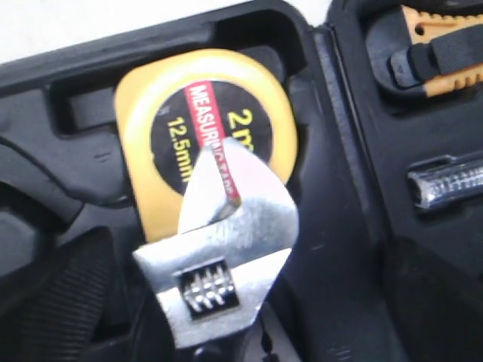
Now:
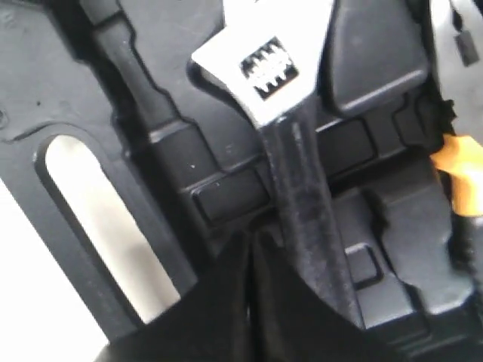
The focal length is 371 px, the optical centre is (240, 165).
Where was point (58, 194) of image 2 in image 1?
out of view
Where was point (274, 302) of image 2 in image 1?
on the gripper
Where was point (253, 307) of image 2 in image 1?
on the gripper
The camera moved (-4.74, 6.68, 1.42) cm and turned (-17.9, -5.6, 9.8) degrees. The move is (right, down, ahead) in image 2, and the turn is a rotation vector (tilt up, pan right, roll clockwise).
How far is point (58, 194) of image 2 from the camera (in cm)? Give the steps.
Same point in image 1: out of view, so can't triangulate
Depth ≈ 15.3 cm
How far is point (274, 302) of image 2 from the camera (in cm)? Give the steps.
Same point in image 1: it moves with the camera, so can't triangulate
Depth ≈ 7.5 cm
